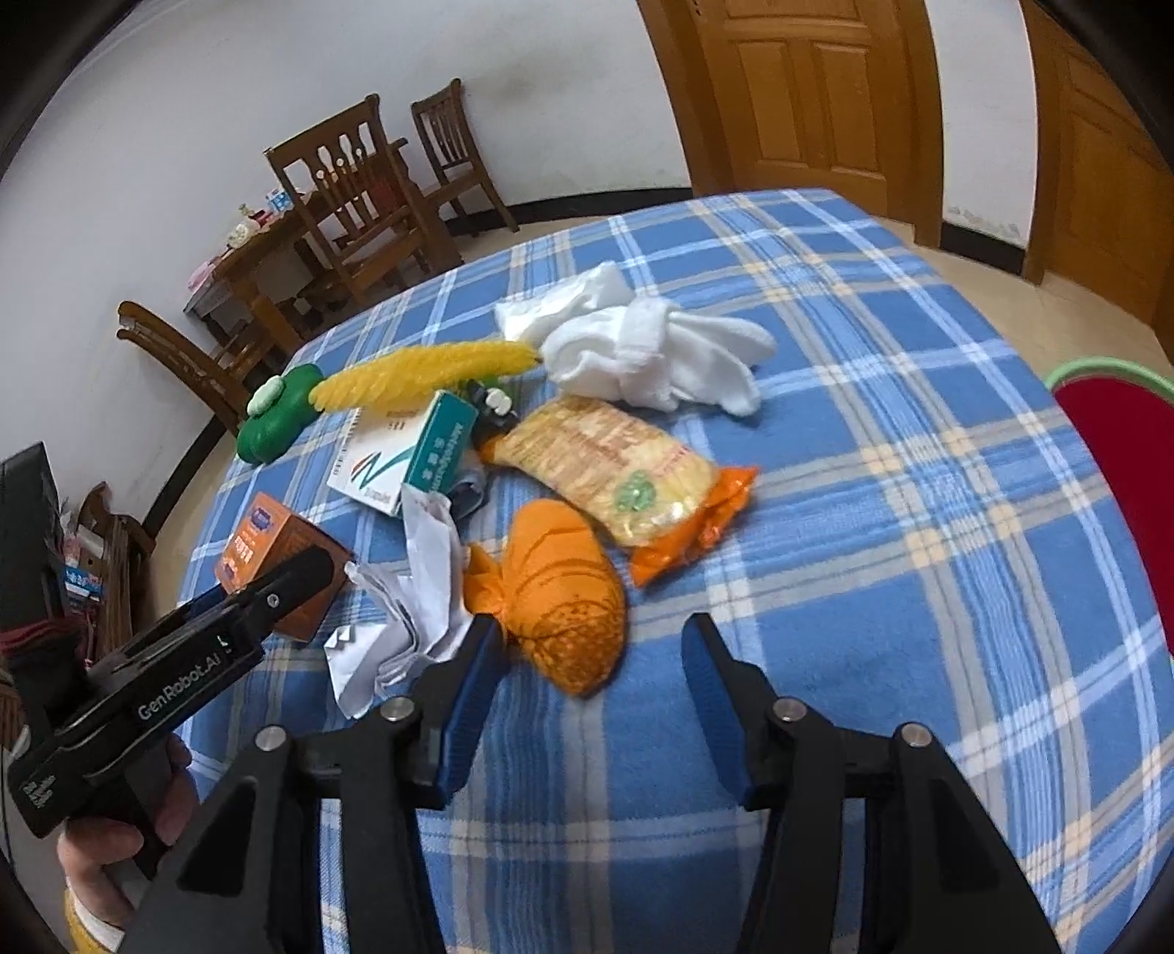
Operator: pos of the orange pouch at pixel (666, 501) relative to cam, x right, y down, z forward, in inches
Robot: (0.9, -0.1, 5.0)
